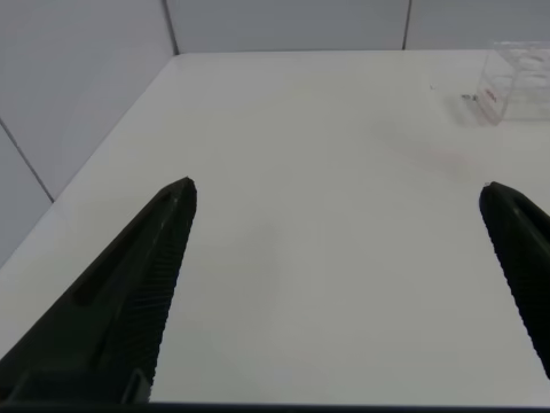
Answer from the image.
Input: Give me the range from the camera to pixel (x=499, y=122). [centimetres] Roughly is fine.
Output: That's 42cm.
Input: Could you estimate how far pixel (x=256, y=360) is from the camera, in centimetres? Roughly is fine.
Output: 24cm.
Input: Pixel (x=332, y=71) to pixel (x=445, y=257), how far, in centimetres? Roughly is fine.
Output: About 37cm, straight-line.
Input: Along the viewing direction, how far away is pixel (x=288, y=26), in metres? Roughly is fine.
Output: It's roughly 0.60m from the lens.
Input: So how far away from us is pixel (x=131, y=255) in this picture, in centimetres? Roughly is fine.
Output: The depth is 9cm.
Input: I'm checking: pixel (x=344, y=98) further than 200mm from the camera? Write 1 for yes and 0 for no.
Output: 1
